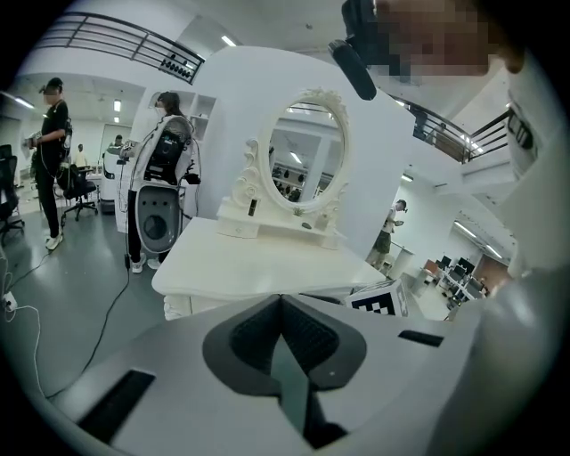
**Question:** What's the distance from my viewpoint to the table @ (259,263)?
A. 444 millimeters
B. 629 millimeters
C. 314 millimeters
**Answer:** A.

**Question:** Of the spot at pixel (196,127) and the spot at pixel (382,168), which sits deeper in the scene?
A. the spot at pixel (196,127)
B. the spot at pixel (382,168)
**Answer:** A.

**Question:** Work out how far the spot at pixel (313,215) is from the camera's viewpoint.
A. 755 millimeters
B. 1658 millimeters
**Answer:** A.

